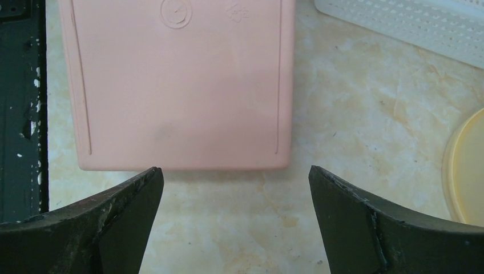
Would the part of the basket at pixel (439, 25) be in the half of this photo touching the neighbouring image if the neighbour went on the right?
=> yes
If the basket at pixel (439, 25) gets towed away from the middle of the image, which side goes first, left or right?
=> right
